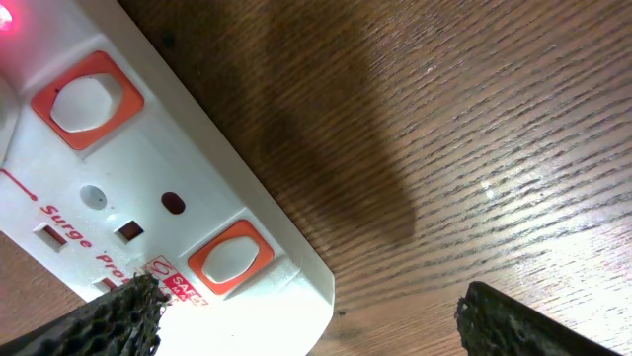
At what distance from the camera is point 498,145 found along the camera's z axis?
9.8 cm

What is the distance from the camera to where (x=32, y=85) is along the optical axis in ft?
0.242

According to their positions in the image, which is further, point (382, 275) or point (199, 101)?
point (382, 275)

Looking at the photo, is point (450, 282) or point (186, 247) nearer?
point (186, 247)

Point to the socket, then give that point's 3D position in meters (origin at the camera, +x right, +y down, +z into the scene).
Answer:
[149,188], at (-0.043, 0.003, 0.084)

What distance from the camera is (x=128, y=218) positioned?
0.088 metres

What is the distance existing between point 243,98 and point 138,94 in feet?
0.094

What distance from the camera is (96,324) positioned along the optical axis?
69 mm

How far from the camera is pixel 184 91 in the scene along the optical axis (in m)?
0.092

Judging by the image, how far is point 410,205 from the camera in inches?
4.26

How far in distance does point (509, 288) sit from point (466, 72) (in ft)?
0.276

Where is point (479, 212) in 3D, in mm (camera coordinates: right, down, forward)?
(56, 12, 108)

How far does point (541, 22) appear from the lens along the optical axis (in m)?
0.083

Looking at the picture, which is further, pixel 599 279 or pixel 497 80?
pixel 599 279

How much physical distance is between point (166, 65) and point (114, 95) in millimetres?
20

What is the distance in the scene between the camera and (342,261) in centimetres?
12.0

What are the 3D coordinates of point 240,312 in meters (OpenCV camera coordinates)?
(-0.023, 0.043, 0.100)
